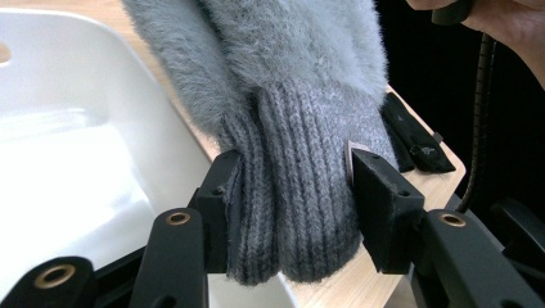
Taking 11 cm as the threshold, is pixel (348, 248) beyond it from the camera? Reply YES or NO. NO
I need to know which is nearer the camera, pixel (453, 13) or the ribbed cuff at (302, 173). The ribbed cuff at (302, 173)
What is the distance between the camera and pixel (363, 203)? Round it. About 9 cm
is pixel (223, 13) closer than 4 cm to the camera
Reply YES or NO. NO
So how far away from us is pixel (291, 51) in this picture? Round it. About 9 cm
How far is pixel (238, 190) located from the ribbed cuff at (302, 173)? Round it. About 2 cm
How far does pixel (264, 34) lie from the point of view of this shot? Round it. About 9 cm
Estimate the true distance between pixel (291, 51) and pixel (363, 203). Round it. About 5 cm
